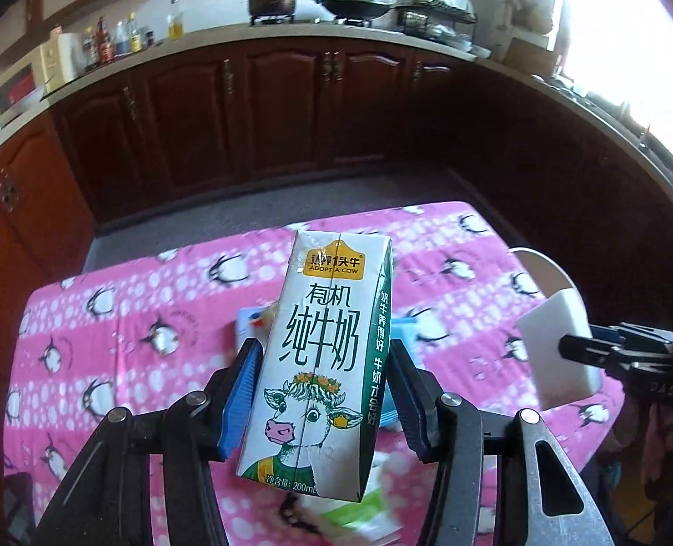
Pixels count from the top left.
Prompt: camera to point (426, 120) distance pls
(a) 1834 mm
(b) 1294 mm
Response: b

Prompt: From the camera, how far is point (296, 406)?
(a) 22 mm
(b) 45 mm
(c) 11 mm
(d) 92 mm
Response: d

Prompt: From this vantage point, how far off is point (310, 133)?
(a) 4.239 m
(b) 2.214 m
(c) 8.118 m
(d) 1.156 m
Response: d

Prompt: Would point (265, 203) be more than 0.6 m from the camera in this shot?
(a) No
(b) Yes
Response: b

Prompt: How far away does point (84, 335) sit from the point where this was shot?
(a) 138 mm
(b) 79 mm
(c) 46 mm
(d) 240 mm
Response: d

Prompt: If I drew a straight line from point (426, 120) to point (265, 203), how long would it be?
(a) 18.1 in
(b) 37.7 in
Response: b

